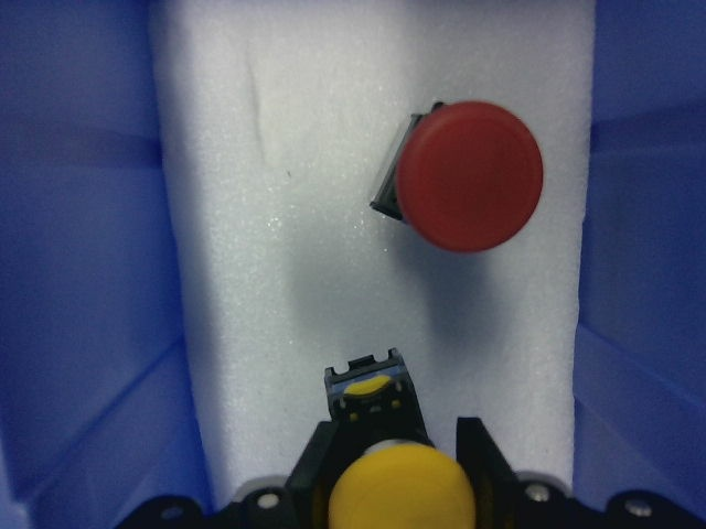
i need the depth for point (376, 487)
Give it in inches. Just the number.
5.2
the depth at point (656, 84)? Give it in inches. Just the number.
6.4
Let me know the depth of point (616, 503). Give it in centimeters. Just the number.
10.6
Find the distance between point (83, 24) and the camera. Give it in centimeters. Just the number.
15.2
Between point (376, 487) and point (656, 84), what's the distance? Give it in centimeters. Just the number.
14.9
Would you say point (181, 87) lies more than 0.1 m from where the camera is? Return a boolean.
True
